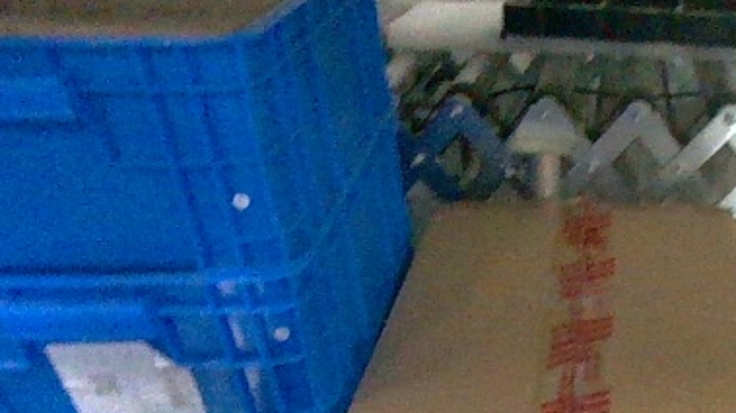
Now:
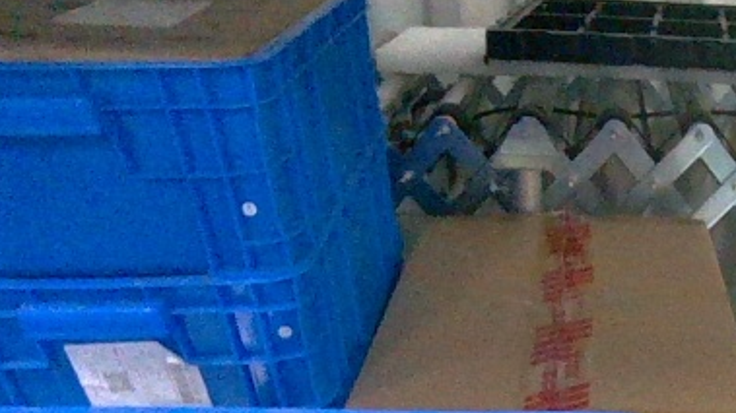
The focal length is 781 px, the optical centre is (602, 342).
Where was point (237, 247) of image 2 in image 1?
[229, 243]
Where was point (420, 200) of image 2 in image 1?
[432, 185]
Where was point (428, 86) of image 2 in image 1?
[441, 63]
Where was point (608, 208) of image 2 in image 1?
[630, 196]
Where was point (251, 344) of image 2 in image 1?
[245, 346]
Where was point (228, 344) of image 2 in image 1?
[221, 346]
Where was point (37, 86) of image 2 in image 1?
[5, 64]
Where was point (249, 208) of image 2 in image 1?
[241, 200]
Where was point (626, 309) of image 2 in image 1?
[649, 306]
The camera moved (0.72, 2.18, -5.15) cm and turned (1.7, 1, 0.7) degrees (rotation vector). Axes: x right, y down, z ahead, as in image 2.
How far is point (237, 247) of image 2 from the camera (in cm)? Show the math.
Same point in image 1: (229, 243)
Lens distortion: small
Without the rotation = (229, 243) rotated by (-1.7, -1, -0.7) degrees = (212, 270)
Disparity in x = 212 - 237 = -25 px
Pixels from centre = 212 - 602 = -390 px
Depth = (focal length · move right - pixels from centre · move ahead) / disparity = (781 · 0.72 - (-390) · (-5.15)) / (-25) = (562.32 - 2008.5) / (-25) = -1446.18 / (-25) = 57.8 cm
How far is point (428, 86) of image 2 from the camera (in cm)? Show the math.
Same point in image 1: (441, 63)
Lens distortion: small
Without the rotation = (441, 63) rotated by (-1.7, -1, -0.7) degrees = (425, 90)
Disparity in y = 90 - 86 = 4 px, too small to triangulate
Depth ≈ 115.9 cm
